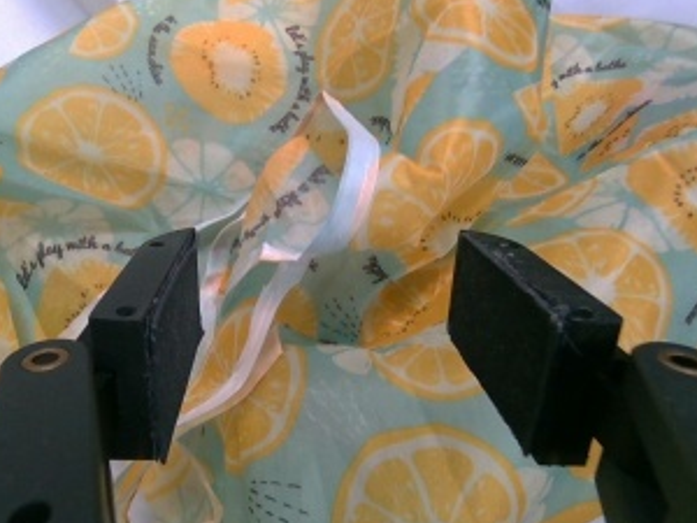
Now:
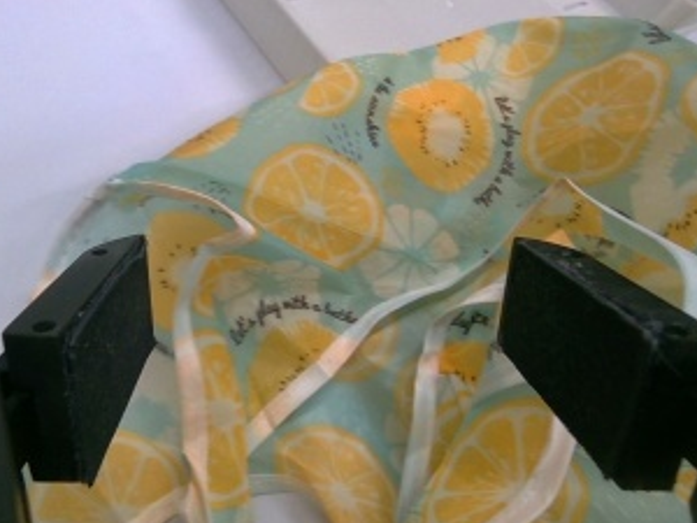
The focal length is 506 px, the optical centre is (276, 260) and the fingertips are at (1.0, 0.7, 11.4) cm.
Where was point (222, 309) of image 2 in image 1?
[3, 255]
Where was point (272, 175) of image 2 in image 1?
[41, 120]
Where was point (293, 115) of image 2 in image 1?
[63, 60]
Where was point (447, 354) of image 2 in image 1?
[227, 274]
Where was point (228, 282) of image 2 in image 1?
[6, 228]
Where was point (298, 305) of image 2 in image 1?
[85, 245]
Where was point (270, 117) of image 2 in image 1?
[37, 64]
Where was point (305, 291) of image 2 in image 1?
[95, 232]
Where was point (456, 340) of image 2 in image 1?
[237, 261]
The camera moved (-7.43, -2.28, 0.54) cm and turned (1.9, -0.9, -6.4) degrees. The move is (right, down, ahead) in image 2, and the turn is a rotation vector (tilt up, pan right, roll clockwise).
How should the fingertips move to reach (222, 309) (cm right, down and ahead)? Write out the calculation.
Match in image 1: (3, 255)
Lens distortion: small
Without the rotation = (3, 255) rotated by (-1.9, 0.9, 6.4) degrees = (15, 242)
Shift in x = 15 - 222 = -207 px
Pixels from centre = 15 - 276 = -261 px
Depth = (focal length * move right - pixels from centre * move ahead) / shift = (506 * (-7.43) - (-261) * 0.54) / (-207) = (-3759.58 - (-140.94)) / (-207) = -3618.64 / (-207) = 17.5 cm
Right of the camera = (x - centre x) * depth / focal length = (222 - 276) * 17.5 / 506 = -1.9 cm
Down from the camera = (y - centre y) * depth / focal length = (309 - 260) * 17.5 / 506 = 1.7 cm
From the fingertips = (right, down, depth) - fingertips = (-1.9, 1.7, 17.5) - (1.0, 0.7, 11.4) = (-2.9, 1.0, 6.1) cm
Is that point where the fingertips would close? no
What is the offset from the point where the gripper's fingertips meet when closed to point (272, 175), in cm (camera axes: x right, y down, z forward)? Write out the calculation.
Match in image 1: (41, 120)
Lens distortion: small
Without the rotation = (41, 120) rotated by (-1.9, 0.9, 6.4) degrees = (69, 114)
Shift in x = 69 - 272 = -203 px
Pixels from centre = 69 - 276 = -207 px
Depth = (focal length * move right - pixels from centre * move ahead) / shift = (506 * (-7.43) - (-207) * 0.54) / (-203) = (-3759.58 - (-111.78)) / (-203) = -3647.8 / (-203) = 18.0 cm
Right of the camera = (x - centre x) * depth / focal length = (272 - 276) * 18.0 / 506 = -0.1 cm
Down from the camera = (y - centre y) * depth / focal length = (175 - 260) * 18.0 / 506 = -3.0 cm
From the fingertips = (right, down, depth) - fingertips = (-0.1, -3.0, 18.0) - (1.0, 0.7, 11.4) = (-1.1, -3.7, 6.6) cm
Is that point where the fingertips would close? no
